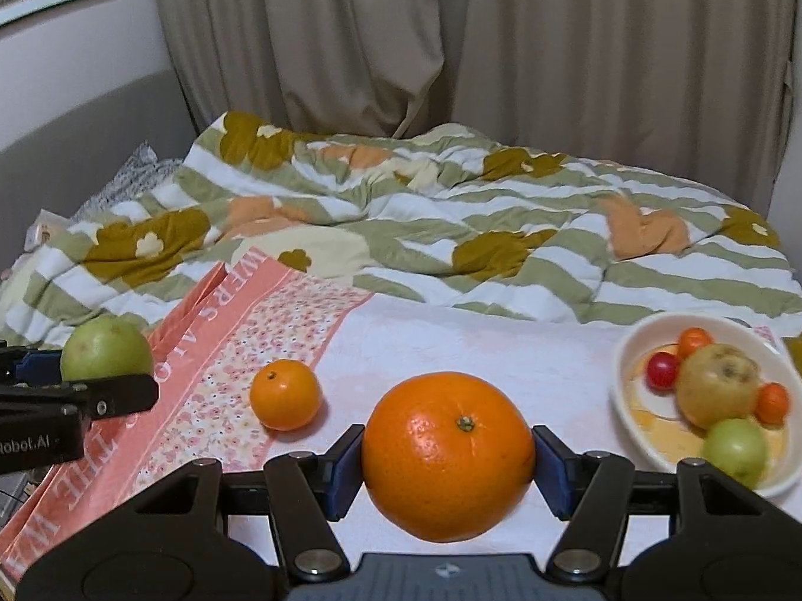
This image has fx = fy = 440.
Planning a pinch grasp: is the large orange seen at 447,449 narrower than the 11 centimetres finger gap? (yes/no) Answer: Yes
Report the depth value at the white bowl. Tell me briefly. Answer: Estimated at 37.6 centimetres.
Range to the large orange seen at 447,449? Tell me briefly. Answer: Around 11.2 centimetres.
